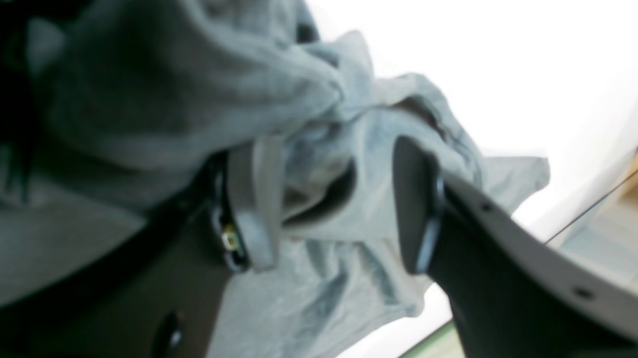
Prompt: So how far away from us is point 156,280 in this picture? (Unit: m)
Response: 0.063

Prompt: Depth estimate for point 458,301, please. (Unit: m)
Response: 0.078

Prompt: Please report the distance between the lens and point 580,72. (Unit: m)
Response: 0.256

Prompt: please estimate depth for point 594,3
(Unit: m)
Response: 0.212

Prompt: How far are point 156,280 and point 482,232 from each other? (Unit: m)
Response: 0.065

Prompt: Point 427,312 vs point 482,232: is the first one nearer the camera? (Y/N)
Response: N

Prompt: From where this photo was taken, how far away is point 203,233? (Unit: m)
Response: 0.081

